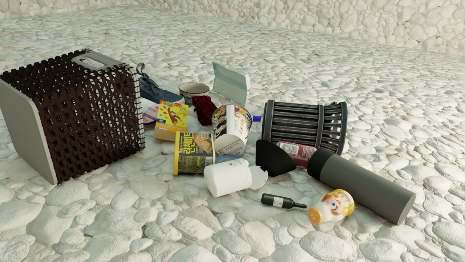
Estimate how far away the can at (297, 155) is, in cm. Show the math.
Endpoints: (277, 144), (312, 154)
Actual size ≈ 10.3 cm
Size in pixels = sqrt((312 - 277)^2 + (154 - 144)^2) = 36 px
Focal length ≈ 330 px
Distance = focal length * actual size / size in pixels = 330 * 10.3 / 36 = 94.4 cm
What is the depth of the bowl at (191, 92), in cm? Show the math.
Endpoints: (178, 88), (209, 88)
Actual size ≈ 11.6 cm
Size in pixels = 209 - 178 = 31 px
Distance = focal length * actual size / size in pixels = 330 * 11.6 / 31 = 123.5 cm
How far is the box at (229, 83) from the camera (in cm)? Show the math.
Endpoints: (213, 61), (244, 106)
Actual size ≈ 21.5 cm
Size in pixels = sqrt((244 - 213)^2 + (106 - 61)^2) = 55 px
Distance = focal length * actual size / size in pixels = 330 * 21.5 / 55 = 129.0 cm
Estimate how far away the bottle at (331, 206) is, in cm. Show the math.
Endpoints: (308, 218), (352, 198)
Actual size ≈ 10.7 cm
Size in pixels = sqrt((352 - 308)^2 + (218 - 198)^2) = 48 px
Distance = focal length * actual size / size in pixels = 330 * 10.7 / 48 = 73.6 cm
